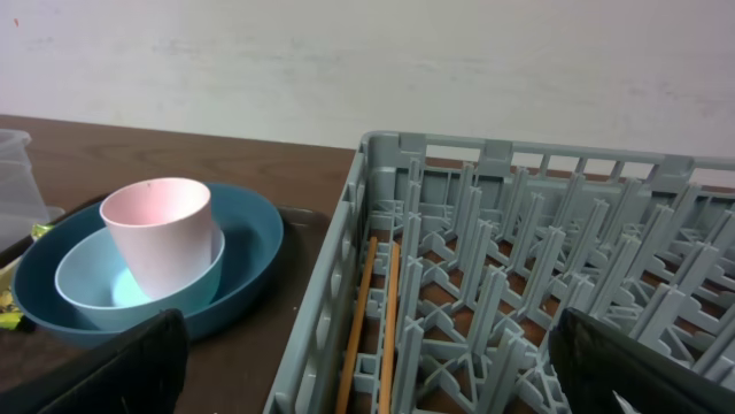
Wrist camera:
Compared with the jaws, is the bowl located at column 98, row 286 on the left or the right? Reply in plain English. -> My answer: left.
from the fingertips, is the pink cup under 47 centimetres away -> Yes.
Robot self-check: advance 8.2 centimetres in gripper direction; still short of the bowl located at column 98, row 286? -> Yes.
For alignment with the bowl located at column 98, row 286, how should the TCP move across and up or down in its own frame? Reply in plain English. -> The gripper should go 21.1 centimetres to the left and 10.8 centimetres down.
